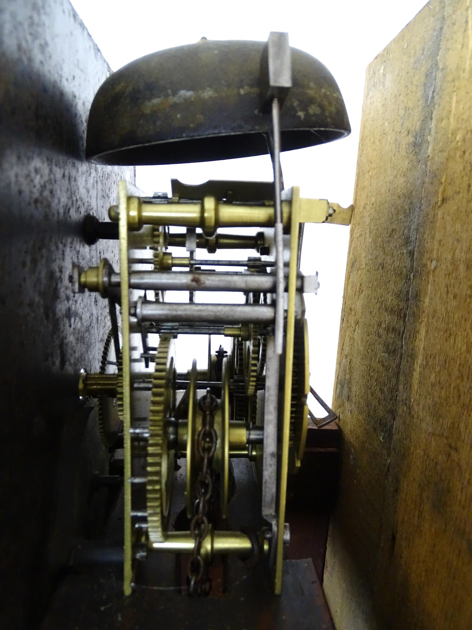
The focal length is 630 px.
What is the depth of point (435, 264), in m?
0.294
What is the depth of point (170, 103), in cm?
25.3
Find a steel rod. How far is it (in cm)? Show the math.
Position in the image: (277, 228)
Edge pixels: (276, 98), (279, 353)
Span in pixels = √((279 − 276)² + (353 − 98)²) = 255 px
Real span ≈ 9.8 cm
Distance = focal length × real span ÷ span in pixels = 630 × 9.8 ÷ 255 = 24.2 cm
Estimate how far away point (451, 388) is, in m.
0.271
